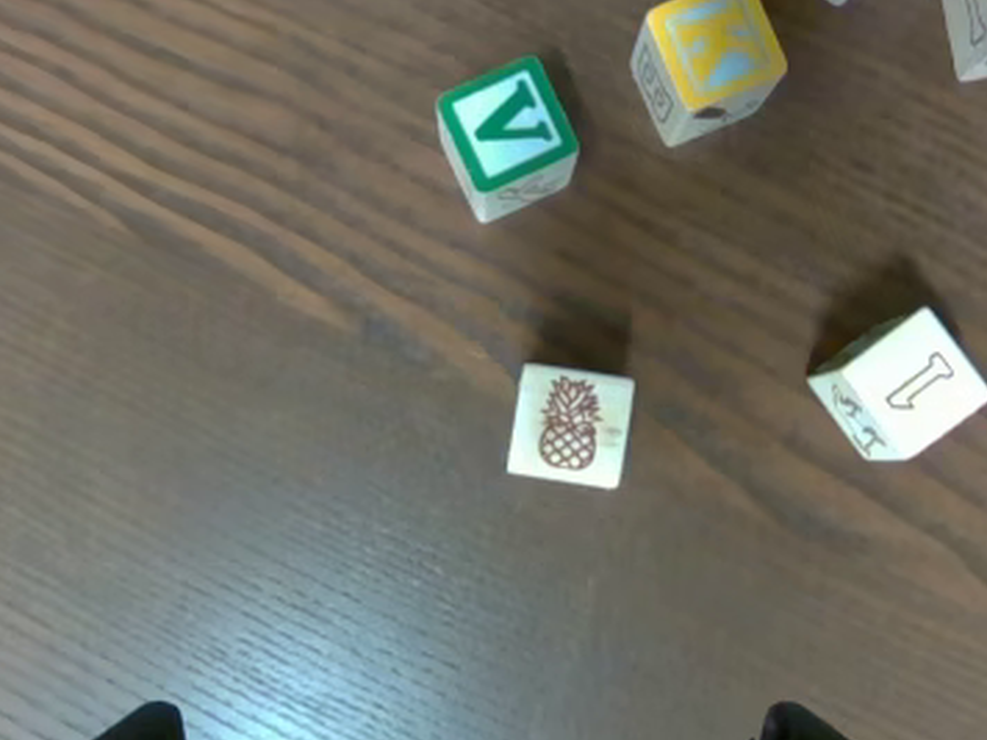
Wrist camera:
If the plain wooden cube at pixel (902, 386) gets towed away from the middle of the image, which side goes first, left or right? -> right
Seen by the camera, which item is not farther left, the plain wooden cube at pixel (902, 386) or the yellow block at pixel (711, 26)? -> the plain wooden cube
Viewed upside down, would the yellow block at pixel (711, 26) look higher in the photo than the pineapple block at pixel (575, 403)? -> no
